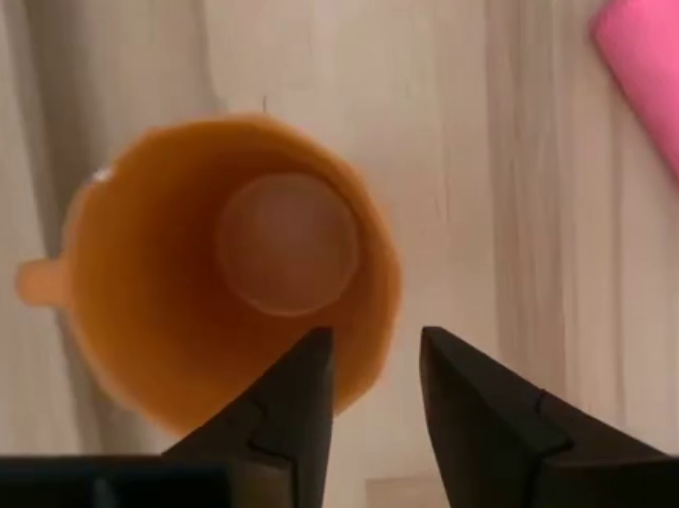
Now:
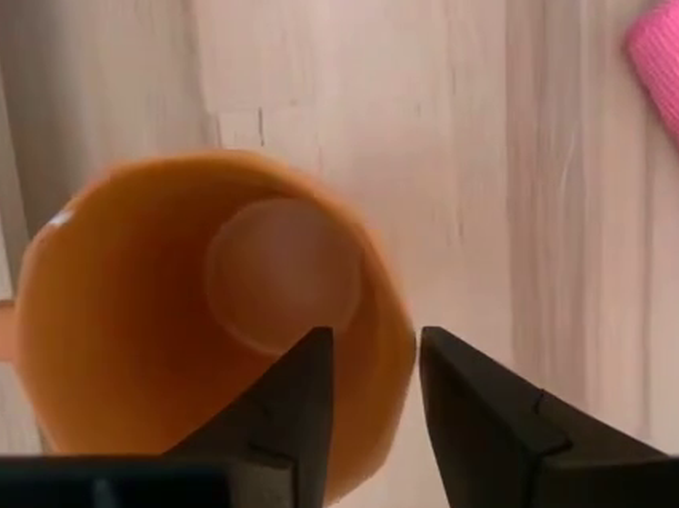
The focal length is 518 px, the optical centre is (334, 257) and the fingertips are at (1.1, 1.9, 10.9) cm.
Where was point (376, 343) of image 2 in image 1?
[370, 300]
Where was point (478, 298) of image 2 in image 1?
[465, 267]
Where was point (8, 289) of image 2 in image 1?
[42, 251]
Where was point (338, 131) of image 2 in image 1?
[338, 116]
